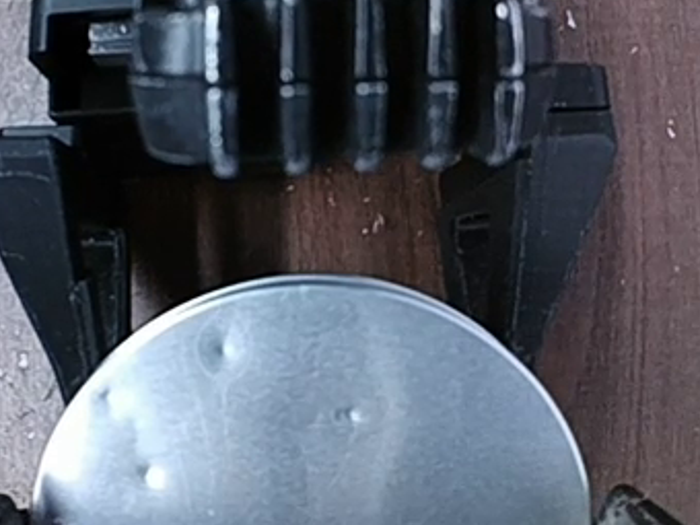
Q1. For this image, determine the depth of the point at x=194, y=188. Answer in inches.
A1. approx. 7.6 inches

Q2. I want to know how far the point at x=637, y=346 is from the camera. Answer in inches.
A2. approx. 7.9 inches

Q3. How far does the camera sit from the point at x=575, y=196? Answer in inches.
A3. approx. 5.2 inches

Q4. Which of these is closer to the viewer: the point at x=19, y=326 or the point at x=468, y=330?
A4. the point at x=468, y=330

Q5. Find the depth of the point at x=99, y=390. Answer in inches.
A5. approx. 3.6 inches

